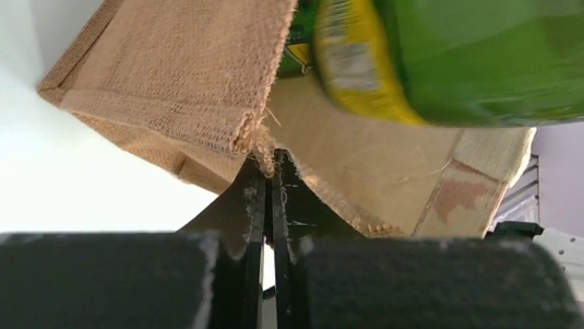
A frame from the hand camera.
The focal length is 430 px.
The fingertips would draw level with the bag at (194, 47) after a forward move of 0.037 m.
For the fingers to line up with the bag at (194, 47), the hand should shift 0.028 m left.
